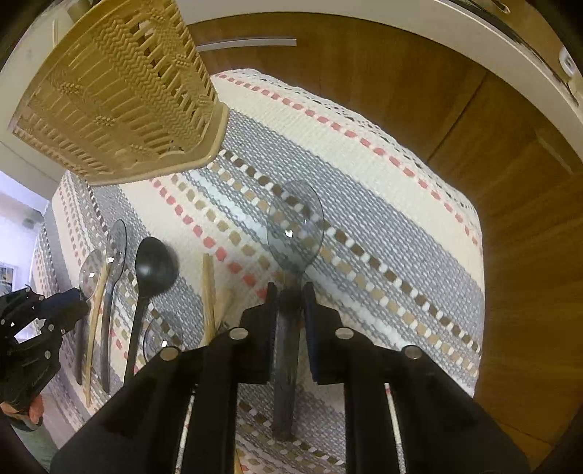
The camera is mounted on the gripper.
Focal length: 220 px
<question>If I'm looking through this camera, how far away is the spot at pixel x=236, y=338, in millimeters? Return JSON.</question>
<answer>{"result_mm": 76}</answer>
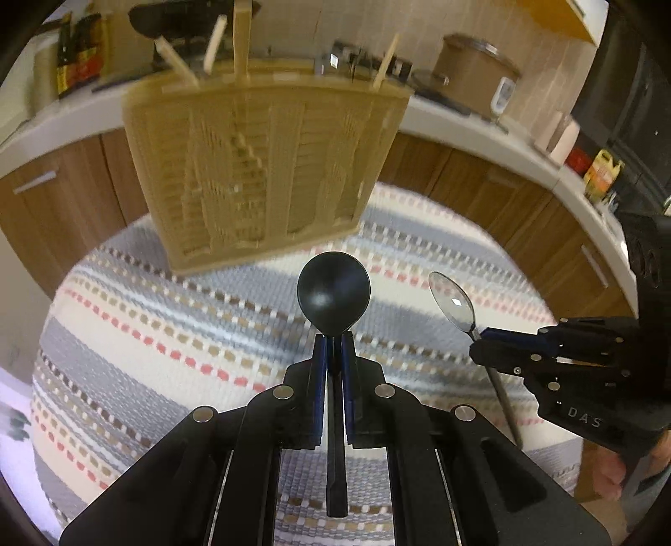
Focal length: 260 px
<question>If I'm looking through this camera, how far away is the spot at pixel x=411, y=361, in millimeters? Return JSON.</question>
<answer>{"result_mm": 186}</answer>
